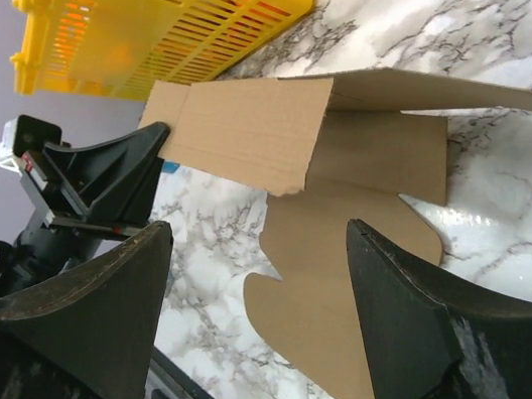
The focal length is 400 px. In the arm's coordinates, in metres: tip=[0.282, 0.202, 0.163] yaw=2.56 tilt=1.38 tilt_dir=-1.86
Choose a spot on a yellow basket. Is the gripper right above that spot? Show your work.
Yellow basket: at (128, 11)
Going straight down, the gripper lands at: (477, 258)
Offset right in the image ≈ -0.197 m
Offset up in the image ≈ 0.247 m
Image right, in the arm's axes = (cos(yaw), sin(yaw)) = (cos(2.56), sin(2.56)) = (-0.836, 0.549)
Image up, in the arm's axes = (-sin(yaw), cos(yaw)) = (-0.549, -0.836)
Move = offset right × image right + offset up × image up = -0.197 × (-0.836, 0.549) + 0.247 × (-0.549, -0.836) = (0.029, -0.315) m
New position = tip + move = (0.282, 0.202) + (0.029, -0.315) = (0.311, -0.113) m
Length of the move = √(0.029² + (-0.315)²) = 0.316 m
Lined up (within 0.02 m)? 0.316 ≥ 0.02, so no
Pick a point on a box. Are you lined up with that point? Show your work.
Box: at (348, 149)
Going straight down, the gripper lands at: (477, 258)
Offset right in the image ≈ -0.079 m
Offset up in the image ≈ 0.094 m
Image right, in the arm's axes = (cos(yaw), sin(yaw)) = (cos(2.56), sin(2.56)) = (-0.836, 0.549)
Image up, in the arm's axes = (-sin(yaw), cos(yaw)) = (-0.549, -0.836)
Move = offset right × image right + offset up × image up = -0.079 × (-0.836, 0.549) + 0.094 × (-0.549, -0.836) = (0.014, -0.122) m
New position = tip + move = (0.282, 0.202) + (0.014, -0.122) = (0.296, 0.080) m
Length of the move = √(0.014² + (-0.122)²) = 0.123 m
Lined up (within 0.02 m)? 0.123 ≥ 0.02, so no
